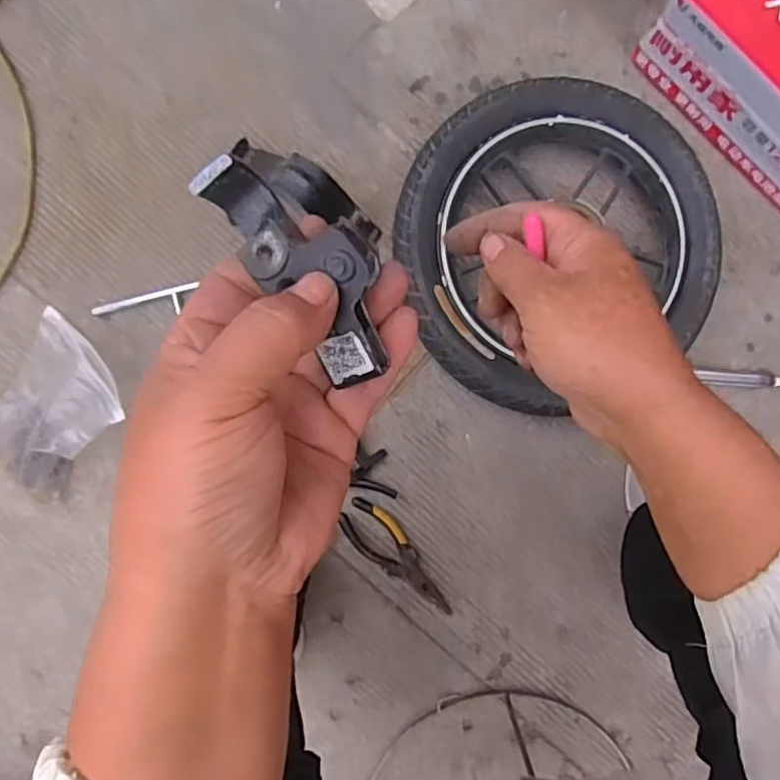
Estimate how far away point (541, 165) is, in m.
0.688
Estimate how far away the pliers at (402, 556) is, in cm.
76.1
